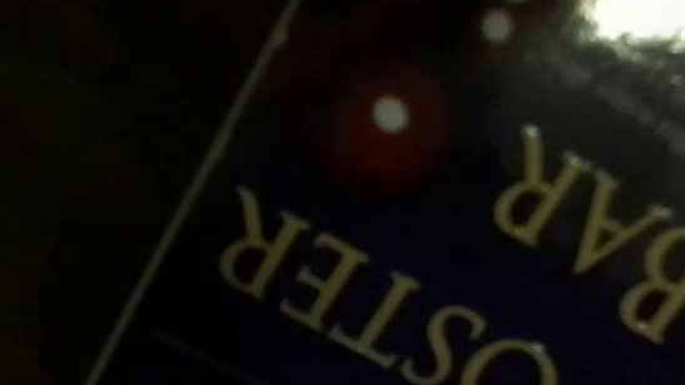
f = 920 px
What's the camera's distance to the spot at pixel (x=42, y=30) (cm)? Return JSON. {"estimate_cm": 14.4}
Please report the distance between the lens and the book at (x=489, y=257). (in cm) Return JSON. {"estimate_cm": 12.6}
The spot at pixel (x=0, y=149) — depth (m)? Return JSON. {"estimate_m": 0.148}
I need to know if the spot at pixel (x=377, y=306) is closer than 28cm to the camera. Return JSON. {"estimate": true}
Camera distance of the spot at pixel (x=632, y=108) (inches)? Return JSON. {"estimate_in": 4.8}
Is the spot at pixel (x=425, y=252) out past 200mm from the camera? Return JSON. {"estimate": false}
